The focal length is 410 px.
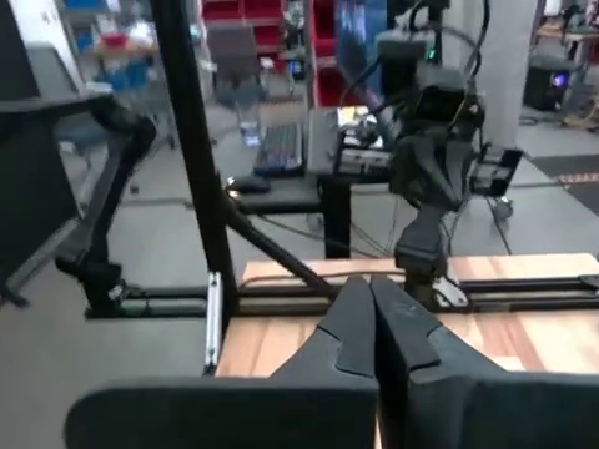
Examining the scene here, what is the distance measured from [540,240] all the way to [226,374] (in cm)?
237.1

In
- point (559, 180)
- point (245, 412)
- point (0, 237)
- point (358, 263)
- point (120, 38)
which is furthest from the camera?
point (120, 38)

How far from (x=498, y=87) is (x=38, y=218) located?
2.91 metres

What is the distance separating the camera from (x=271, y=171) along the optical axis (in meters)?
1.19

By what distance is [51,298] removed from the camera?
241.1cm

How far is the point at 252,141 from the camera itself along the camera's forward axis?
1.49 meters

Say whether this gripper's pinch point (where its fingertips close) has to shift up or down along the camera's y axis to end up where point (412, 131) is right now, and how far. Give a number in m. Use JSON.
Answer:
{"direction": "up", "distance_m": 0.105}

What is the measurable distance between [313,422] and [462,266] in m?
0.90

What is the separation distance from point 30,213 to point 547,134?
4490mm

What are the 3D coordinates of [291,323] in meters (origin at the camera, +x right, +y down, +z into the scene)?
(-0.014, 0.184, 0.751)

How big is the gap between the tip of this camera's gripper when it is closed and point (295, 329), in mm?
653

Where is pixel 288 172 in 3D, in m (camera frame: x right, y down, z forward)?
(-0.029, -0.149, 1.177)

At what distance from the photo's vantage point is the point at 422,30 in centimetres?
41.2

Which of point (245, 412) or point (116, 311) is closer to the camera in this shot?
point (245, 412)

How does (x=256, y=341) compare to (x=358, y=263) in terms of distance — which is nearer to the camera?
(x=256, y=341)

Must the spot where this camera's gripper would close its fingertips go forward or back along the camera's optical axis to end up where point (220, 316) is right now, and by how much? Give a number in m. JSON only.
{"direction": "forward", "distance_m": 0.602}

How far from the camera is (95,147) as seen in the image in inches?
129.89

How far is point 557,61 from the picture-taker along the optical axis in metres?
4.54

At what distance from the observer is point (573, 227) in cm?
249.5

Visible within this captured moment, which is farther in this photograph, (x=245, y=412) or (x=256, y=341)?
(x=256, y=341)

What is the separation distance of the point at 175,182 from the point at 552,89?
423.7cm

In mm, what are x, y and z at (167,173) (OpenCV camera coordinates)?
(-1210, -467, 3813)

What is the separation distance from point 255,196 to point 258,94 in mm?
3163

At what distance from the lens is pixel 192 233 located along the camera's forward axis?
285.9 cm

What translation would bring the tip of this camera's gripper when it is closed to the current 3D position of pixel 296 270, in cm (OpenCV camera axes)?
(-2.1, 6.2, 62.0)

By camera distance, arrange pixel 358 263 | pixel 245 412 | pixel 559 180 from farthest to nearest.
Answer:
pixel 559 180 > pixel 358 263 > pixel 245 412

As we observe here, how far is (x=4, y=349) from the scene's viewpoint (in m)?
2.09
